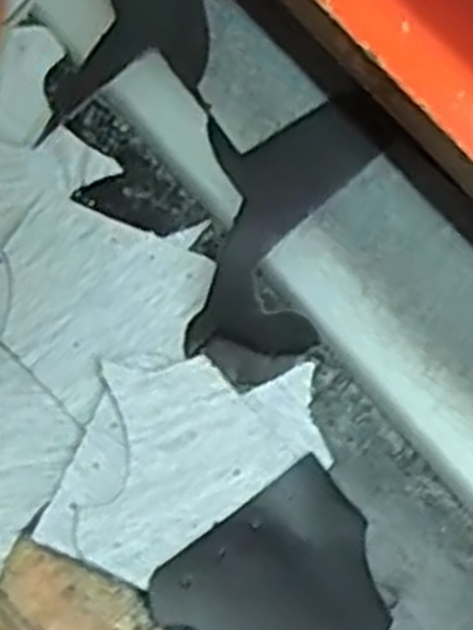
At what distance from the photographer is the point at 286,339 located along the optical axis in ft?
1.577

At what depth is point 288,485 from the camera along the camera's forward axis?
18.11 inches

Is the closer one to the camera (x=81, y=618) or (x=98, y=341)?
(x=81, y=618)

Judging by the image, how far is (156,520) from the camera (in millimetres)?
443

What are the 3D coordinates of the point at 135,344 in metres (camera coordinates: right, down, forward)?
(-0.048, 0.015, 0.478)

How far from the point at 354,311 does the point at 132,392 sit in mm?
111

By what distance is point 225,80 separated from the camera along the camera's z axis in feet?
1.631

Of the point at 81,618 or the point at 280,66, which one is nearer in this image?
the point at 81,618

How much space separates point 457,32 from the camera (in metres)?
0.412

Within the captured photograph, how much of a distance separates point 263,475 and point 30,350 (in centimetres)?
12.4

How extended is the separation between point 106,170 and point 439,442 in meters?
0.219

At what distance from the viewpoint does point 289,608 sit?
435 mm

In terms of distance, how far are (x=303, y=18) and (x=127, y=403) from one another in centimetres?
19.4

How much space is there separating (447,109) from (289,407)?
156 mm

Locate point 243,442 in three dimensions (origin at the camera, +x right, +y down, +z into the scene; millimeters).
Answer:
(3, 61, 465)

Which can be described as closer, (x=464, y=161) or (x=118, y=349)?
(x=464, y=161)

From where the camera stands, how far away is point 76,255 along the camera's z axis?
49.5cm

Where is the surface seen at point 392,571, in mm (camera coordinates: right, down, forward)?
(73, 120, 451)

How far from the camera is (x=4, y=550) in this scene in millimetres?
423

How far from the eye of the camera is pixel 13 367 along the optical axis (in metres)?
0.466

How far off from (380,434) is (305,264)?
3.52 inches
